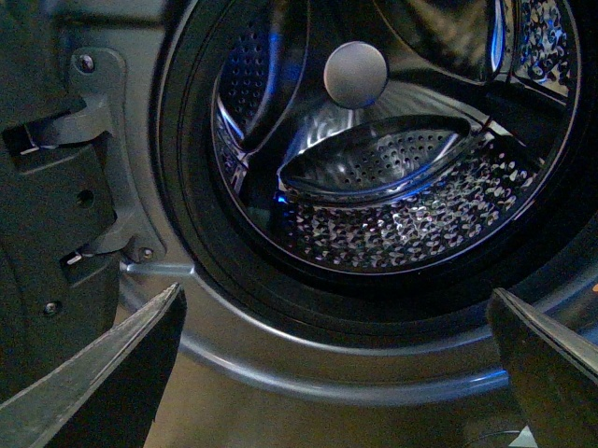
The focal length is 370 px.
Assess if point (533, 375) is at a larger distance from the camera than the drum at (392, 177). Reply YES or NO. NO.
